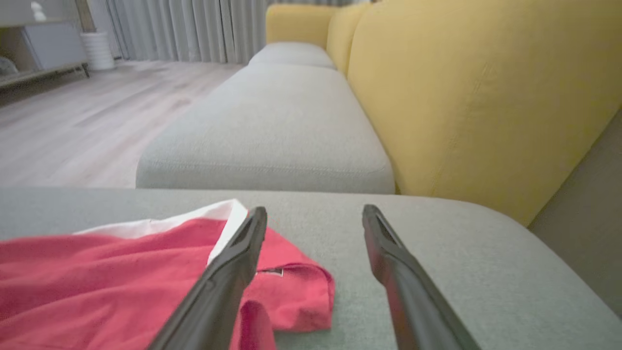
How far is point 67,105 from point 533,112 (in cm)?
244.9

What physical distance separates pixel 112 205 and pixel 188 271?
7.17 inches

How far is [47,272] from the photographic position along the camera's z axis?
0.572 ft

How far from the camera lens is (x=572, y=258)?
46.3 centimetres

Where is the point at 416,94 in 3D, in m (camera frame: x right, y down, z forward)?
(0.232, -0.222, 0.525)

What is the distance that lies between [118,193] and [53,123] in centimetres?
170.6

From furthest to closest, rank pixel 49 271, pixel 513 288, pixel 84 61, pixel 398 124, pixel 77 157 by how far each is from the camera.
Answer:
1. pixel 84 61
2. pixel 77 157
3. pixel 398 124
4. pixel 513 288
5. pixel 49 271

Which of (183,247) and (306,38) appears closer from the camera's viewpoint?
(183,247)

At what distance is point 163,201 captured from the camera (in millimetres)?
310

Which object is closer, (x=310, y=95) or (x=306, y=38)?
(x=310, y=95)

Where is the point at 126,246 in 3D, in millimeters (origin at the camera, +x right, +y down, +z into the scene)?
(-164, 46, 209)

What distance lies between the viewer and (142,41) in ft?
9.52

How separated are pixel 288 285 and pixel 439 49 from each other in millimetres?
507

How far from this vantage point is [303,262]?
21.0 centimetres

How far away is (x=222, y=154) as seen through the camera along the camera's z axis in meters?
0.48

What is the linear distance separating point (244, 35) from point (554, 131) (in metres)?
3.40

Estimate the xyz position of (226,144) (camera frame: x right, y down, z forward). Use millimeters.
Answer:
(-178, -106, 499)

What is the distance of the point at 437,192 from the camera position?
48.6 cm

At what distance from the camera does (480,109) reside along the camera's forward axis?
0.38 meters

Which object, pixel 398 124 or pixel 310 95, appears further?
pixel 310 95

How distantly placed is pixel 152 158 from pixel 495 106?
0.63 meters

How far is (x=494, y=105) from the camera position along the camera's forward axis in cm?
37.3

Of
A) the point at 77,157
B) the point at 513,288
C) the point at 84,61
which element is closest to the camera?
the point at 513,288
